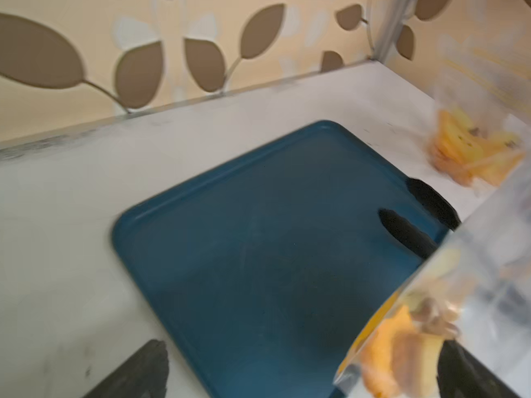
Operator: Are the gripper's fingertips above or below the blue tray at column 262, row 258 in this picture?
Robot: below
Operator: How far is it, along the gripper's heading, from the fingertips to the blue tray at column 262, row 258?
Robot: 17.6 centimeters
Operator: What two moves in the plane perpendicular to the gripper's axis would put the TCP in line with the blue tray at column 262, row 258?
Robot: 4.4 centimeters to the left, 10.1 centimeters down
